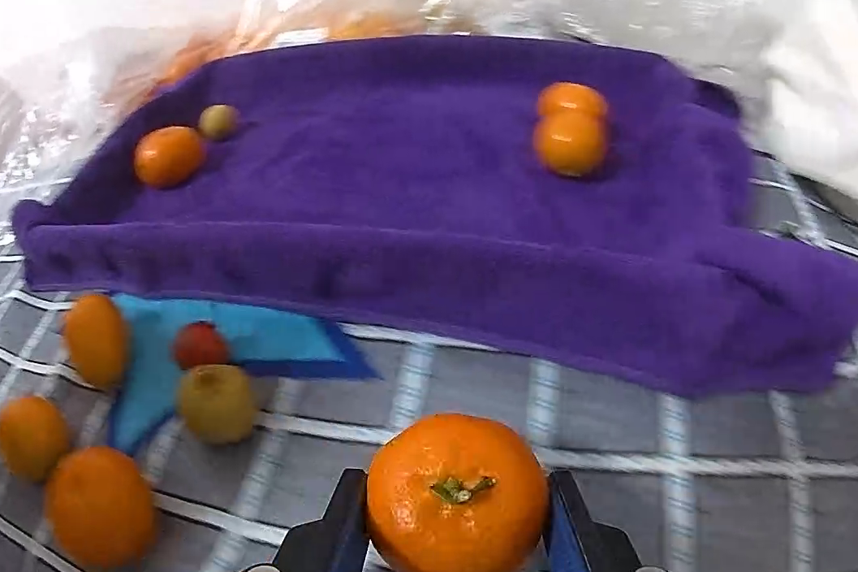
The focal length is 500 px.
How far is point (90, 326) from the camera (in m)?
0.162
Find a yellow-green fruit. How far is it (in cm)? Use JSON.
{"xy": [214, 395], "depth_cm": 14.3}
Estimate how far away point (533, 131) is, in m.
0.248
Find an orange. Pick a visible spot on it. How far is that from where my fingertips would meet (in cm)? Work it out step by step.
Where the fingertips would meet: at (461, 495), depth ~ 12.9 cm
Orange: at (458, 487), depth ~ 9.8 cm
Forward = object depth - fingertip depth = 9.8 - 12.9 = -3.1 cm
Right of the fingertips ~ -0.1 cm
Down from the fingertips ~ -1.1 cm
Total distance = sqrt(forward**2 + right**2 + down**2) = sqrt((-3.1)**2 + (-0.1)**2 + (-1.1)**2) = 3.3 cm
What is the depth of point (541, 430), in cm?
15.1
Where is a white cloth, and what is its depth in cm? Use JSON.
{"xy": [846, 120], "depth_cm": 17.7}
